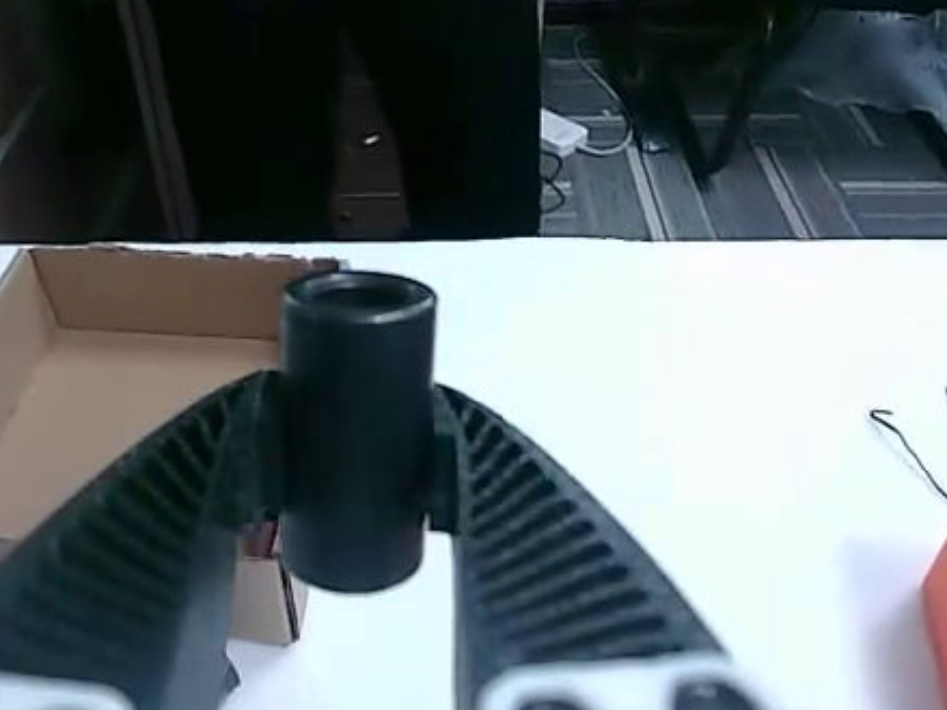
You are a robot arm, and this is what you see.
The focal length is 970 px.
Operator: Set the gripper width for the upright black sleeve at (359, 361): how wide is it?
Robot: The upright black sleeve at (359, 361) measures 2.0cm across.
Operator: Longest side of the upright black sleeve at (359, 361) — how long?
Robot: The longest visible dimension of the upright black sleeve at (359, 361) is 4.3cm.
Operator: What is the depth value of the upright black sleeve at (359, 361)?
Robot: Looking through the camera, the upright black sleeve at (359, 361) is about 11.7cm away.
